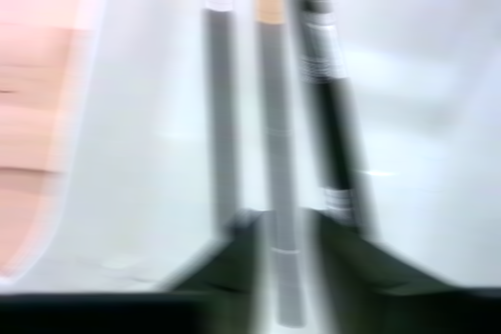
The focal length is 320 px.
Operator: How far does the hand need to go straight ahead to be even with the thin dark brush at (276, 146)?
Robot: 0.043 m
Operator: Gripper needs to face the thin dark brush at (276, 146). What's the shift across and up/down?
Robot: left: 0.005 m / up: 0.017 m
